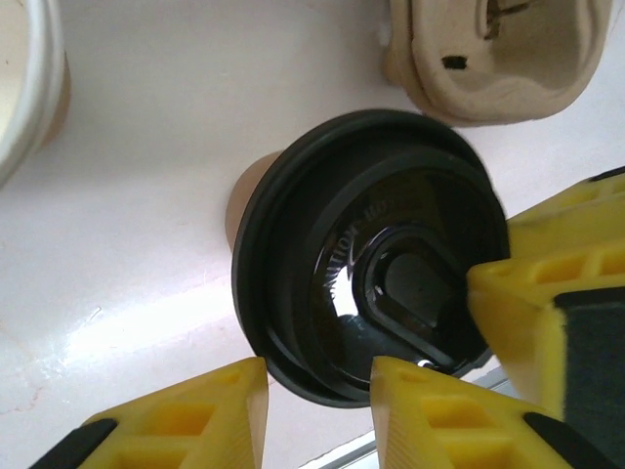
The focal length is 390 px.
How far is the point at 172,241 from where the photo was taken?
17.6 centimetres

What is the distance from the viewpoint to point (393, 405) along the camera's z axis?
70 millimetres

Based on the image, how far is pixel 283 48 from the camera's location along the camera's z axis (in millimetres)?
176

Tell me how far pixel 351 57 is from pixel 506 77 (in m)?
0.072

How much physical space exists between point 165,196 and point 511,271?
5.50 inches

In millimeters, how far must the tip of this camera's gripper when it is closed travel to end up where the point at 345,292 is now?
21

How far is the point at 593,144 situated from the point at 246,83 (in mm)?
251

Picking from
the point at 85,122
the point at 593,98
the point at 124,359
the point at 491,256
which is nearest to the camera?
the point at 491,256

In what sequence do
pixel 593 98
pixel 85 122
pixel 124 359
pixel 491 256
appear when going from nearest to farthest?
pixel 491 256 < pixel 85 122 < pixel 124 359 < pixel 593 98

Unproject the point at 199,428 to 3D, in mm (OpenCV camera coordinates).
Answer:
(-21, 37, 72)

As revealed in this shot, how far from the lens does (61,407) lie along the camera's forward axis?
0.173m

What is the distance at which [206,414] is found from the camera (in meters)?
0.071

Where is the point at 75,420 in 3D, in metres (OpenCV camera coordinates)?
(-0.110, 0.087, 0.177)

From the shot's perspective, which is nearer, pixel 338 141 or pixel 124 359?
pixel 338 141

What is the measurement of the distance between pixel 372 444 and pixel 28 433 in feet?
0.638

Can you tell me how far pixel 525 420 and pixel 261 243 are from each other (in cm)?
6.4

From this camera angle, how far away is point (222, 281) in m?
0.189

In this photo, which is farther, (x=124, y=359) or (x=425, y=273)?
(x=124, y=359)

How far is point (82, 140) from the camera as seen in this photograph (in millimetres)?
153

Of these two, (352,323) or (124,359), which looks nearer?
(352,323)

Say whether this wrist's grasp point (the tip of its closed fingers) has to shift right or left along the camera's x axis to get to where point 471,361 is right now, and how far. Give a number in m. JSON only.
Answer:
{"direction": "right", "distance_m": 0.044}

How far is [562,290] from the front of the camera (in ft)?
0.253

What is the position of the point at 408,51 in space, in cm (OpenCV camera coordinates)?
(3.6, -6.8, 14.2)

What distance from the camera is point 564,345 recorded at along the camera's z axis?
73 millimetres

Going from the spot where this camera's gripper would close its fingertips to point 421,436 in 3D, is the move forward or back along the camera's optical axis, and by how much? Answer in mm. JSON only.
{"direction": "back", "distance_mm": 35}

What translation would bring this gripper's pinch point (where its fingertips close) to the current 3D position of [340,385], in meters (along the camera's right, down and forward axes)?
(0.005, 0.004, 0.004)
